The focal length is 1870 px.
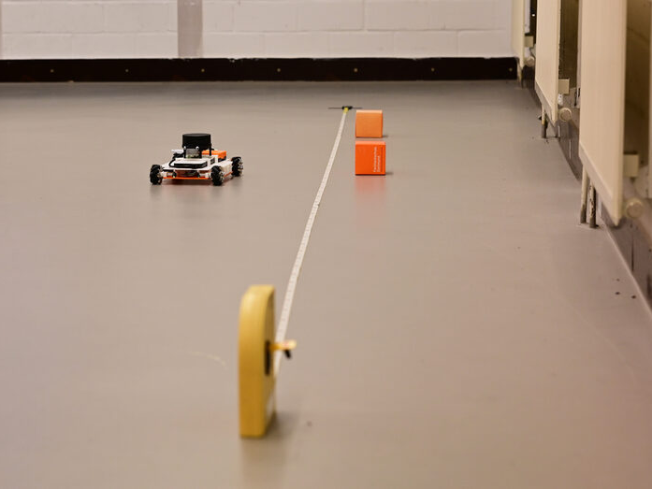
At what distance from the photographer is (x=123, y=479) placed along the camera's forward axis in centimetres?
312

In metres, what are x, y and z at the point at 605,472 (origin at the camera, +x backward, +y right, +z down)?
(-3.14, 0.47, 0.38)

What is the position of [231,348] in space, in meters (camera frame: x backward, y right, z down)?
(-4.26, -0.21, 0.24)

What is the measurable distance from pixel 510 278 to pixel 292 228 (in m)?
1.31

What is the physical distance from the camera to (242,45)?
1641cm

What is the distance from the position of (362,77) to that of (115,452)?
13.2 m

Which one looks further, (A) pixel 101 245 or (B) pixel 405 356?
(A) pixel 101 245

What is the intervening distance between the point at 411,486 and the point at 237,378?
3.16ft

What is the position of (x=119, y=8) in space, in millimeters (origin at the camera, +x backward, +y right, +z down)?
(-16377, -1808, -2061)

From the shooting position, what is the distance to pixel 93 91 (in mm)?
15424

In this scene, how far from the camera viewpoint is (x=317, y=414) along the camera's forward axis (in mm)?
3590

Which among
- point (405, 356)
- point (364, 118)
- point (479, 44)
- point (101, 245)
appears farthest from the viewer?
point (479, 44)

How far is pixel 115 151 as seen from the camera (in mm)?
9716

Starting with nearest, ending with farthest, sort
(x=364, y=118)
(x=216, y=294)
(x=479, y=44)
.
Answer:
(x=216, y=294) → (x=364, y=118) → (x=479, y=44)

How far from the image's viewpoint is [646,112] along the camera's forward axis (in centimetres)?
517

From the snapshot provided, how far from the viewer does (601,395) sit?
375cm

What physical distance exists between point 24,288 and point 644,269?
5.53ft

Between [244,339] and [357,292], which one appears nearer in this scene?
[244,339]

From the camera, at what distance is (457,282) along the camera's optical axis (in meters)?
5.17

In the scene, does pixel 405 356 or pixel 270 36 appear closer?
pixel 405 356

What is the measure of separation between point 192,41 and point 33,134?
5726mm

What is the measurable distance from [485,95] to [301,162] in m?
5.34

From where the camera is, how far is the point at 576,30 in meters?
9.46
